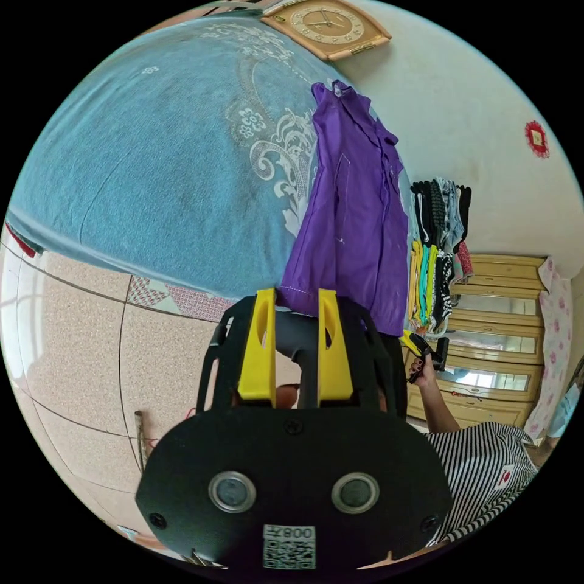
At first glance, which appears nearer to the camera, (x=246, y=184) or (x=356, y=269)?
(x=246, y=184)

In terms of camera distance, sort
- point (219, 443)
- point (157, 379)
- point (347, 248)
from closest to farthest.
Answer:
point (219, 443)
point (347, 248)
point (157, 379)

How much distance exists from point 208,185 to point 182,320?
639 millimetres

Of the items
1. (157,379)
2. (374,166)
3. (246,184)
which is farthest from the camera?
(157,379)

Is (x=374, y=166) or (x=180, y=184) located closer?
(x=180, y=184)

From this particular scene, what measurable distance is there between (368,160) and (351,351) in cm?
51.0

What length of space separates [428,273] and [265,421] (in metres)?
0.94

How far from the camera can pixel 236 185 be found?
5.89 inches

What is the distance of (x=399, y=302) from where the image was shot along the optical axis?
54.5cm

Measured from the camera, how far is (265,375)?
0.07 meters

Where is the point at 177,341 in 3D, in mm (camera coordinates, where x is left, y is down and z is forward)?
(478, 184, 594)

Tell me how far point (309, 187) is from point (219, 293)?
0.650 ft

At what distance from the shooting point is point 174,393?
0.58 metres

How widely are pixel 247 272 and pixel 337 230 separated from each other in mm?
165

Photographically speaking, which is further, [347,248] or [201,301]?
[201,301]

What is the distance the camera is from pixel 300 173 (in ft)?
0.69

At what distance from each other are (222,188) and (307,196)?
0.13 meters

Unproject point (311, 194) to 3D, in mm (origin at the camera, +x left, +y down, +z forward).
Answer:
(-25, -147, 222)

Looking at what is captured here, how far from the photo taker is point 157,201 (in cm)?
10.1

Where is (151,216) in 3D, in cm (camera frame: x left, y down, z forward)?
(11.7, -6.6, 10.2)

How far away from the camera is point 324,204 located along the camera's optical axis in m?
0.21

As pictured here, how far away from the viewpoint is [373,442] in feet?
0.13

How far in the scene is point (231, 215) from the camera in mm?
150
